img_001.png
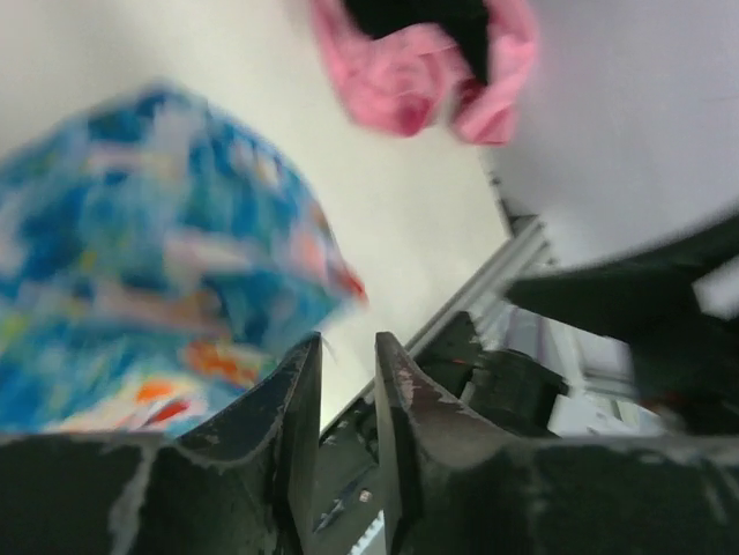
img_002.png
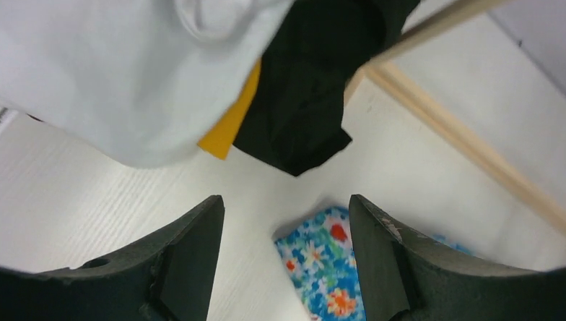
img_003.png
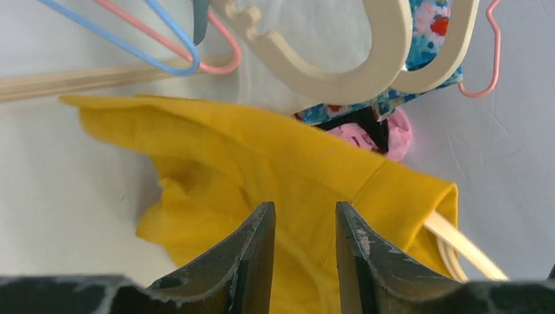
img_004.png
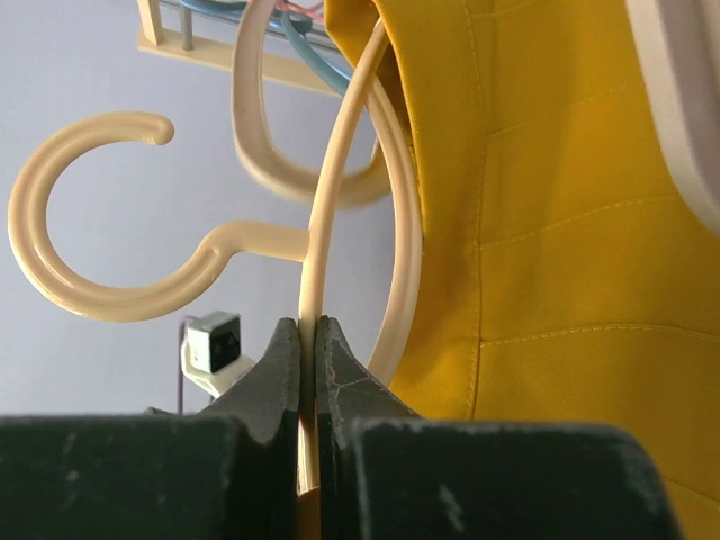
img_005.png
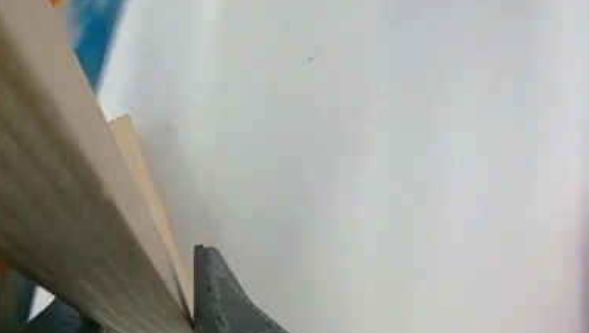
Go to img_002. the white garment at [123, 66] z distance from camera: 22.0 centimetres.
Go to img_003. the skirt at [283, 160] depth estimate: 24.1 centimetres.
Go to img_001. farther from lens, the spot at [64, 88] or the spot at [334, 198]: The spot at [334, 198].
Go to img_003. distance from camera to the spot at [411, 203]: 19.4 centimetres.
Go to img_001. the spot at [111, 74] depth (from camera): 34.3 centimetres.
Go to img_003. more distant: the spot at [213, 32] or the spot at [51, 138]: The spot at [213, 32].
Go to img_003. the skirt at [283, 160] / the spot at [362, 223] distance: 13.2 centimetres.
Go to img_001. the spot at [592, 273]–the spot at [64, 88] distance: 34.4 centimetres.
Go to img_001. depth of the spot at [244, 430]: 7.8 centimetres.
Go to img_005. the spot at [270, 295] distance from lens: 34.0 centimetres.
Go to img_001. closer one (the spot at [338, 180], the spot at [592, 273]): The spot at [592, 273].
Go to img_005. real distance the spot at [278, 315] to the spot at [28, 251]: 26.4 centimetres.
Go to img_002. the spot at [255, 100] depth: 28.4 centimetres.
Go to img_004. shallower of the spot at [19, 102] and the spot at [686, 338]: The spot at [686, 338].
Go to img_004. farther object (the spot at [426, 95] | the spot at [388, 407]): The spot at [426, 95].
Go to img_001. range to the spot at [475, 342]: 60.5 centimetres.
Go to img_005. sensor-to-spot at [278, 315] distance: 33.6 centimetres.
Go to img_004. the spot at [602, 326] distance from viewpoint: 16.7 centimetres.
